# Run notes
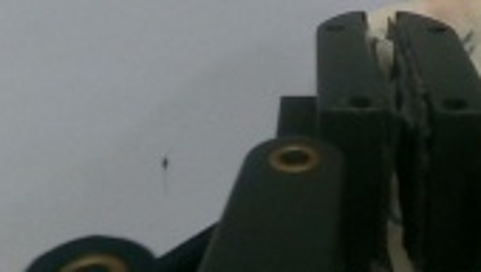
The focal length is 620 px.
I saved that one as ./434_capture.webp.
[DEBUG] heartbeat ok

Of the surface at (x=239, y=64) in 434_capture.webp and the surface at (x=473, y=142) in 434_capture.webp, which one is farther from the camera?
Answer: The more distant is the surface at (x=239, y=64) in 434_capture.webp.
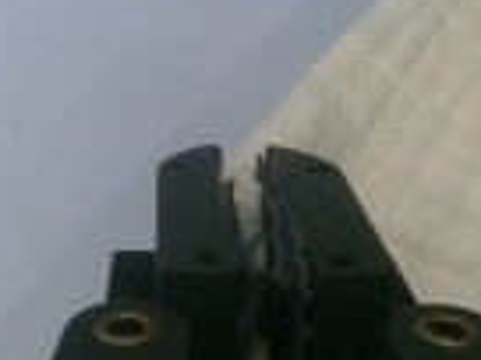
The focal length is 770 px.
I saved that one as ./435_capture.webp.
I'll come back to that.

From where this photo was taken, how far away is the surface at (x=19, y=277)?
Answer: Roughly 10.2 inches from the viewpoint.
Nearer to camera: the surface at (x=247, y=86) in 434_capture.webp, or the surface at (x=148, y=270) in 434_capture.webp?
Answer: I'd say the surface at (x=148, y=270) in 434_capture.webp.
